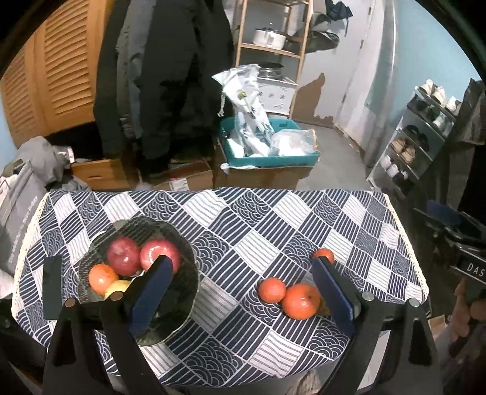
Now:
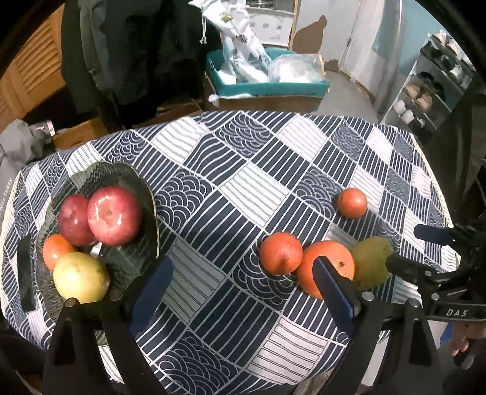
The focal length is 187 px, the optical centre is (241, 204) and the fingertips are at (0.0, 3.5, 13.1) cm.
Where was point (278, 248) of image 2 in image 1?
[269, 287]
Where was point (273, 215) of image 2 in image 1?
[268, 266]
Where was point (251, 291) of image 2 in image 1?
[252, 313]
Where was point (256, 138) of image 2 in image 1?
[258, 211]
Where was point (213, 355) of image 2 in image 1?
[227, 353]
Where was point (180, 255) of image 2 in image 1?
[207, 288]
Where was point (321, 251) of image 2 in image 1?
[297, 289]
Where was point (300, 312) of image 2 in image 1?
[284, 328]
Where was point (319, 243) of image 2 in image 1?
[297, 285]
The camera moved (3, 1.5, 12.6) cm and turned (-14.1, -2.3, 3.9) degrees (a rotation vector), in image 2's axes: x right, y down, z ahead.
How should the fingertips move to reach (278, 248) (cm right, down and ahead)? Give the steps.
Match in image 1: (269, 287)
Lens distortion: too large to triangulate
Depth by eye ~ 17.6 cm
Right of the camera = (x - centre x) * depth / focal length = (278 - 241) * 17.6 / 187 = 3.5 cm
Down from the camera = (y - centre y) * depth / focal length = (248 - 204) * 17.6 / 187 = 4.1 cm
Offset = (right, down, depth) - fingertips = (3.5, 4.1, 17.6) - (0.0, 3.5, 13.1) = (3.5, 0.6, 4.5) cm
Would closing now pinch that exact spot? no
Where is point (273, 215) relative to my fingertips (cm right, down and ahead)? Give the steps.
Match in image 1: (268, 266)
Lens distortion: small
Without the rotation = (268, 266) rotated by (14.1, 2.3, -3.9) degrees = (277, 216)
Parallax in x = 277 - 273 = 4 px, too small to triangulate
Depth by eye ~ 23.6 cm
Right of the camera = (x - centre x) * depth / focal length = (273 - 241) * 23.6 / 187 = 4.0 cm
Down from the camera = (y - centre y) * depth / focal length = (215 - 204) * 23.6 / 187 = 1.4 cm
Offset = (right, down, depth) - fingertips = (4.0, 1.4, 23.6) - (0.0, 3.5, 13.1) = (4.0, -2.1, 10.5) cm
Would closing now pinch that exact spot? no
